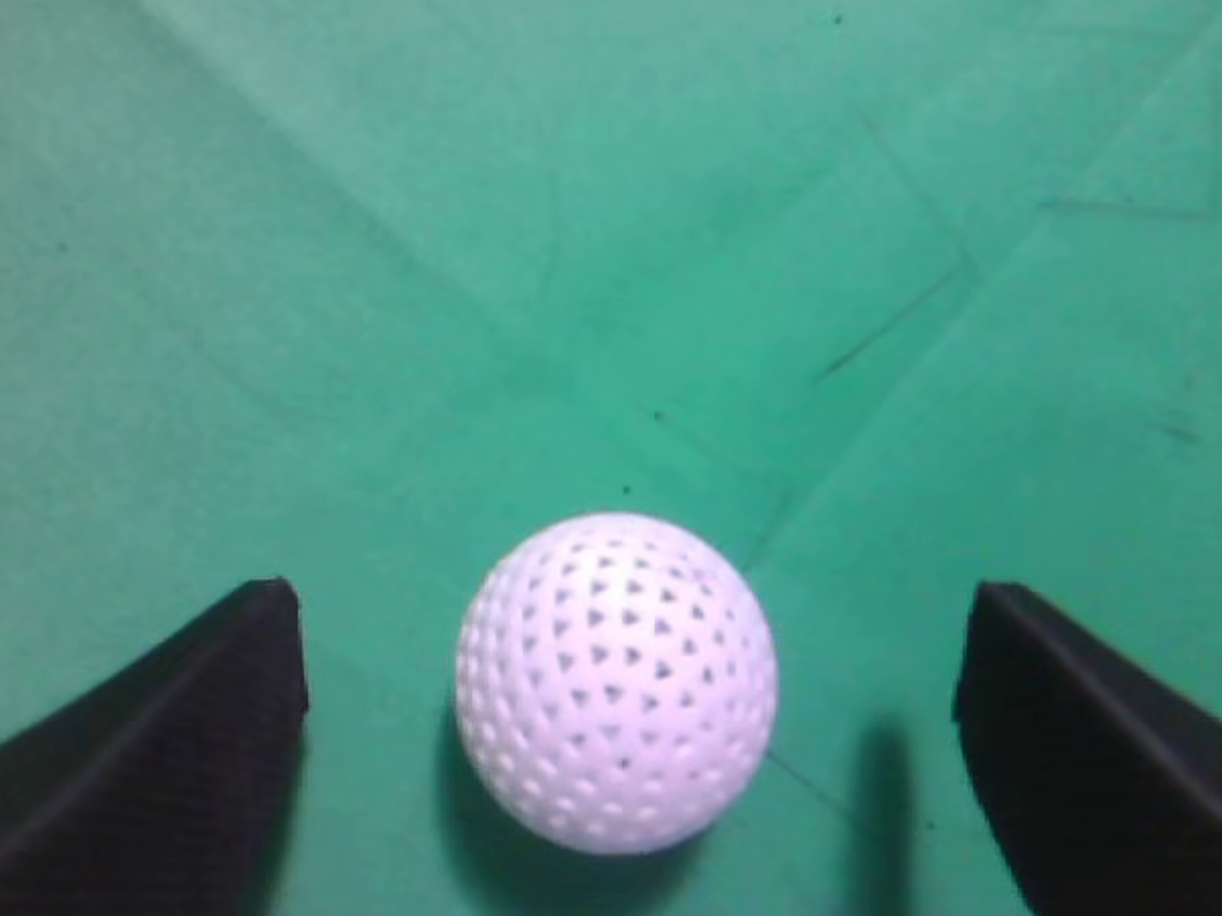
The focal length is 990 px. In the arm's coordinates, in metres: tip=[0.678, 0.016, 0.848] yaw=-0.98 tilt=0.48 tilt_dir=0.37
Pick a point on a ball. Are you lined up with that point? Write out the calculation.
Ball: pixel (619, 673)
Where the gripper would land: (640, 658)
Gap right in the picture ~ -0.004 m
Gap up in the picture ~ 0.000 m
Picture right, in the arm's axes = (cos(yaw), sin(yaw)) = (cos(-0.98), sin(-0.98)) = (0.557, -0.830)
Picture up, in the arm's axes = (-sin(yaw), cos(yaw)) = (0.830, 0.557)
Move = gap right * picture right + gap up * picture up = -0.004 * (0.557, -0.830) + 0.000 * (0.830, 0.557) = (-0.002, 0.003) m
Goal = tip + move = (0.678, 0.016) + (-0.002, 0.003) = (0.676, 0.019) m
Length of the move = sqrt((-0.002)**2 + 0.003**2) = 0.004 m
Lined up (within 0.02 m)? 0.004 < 0.02, so yes
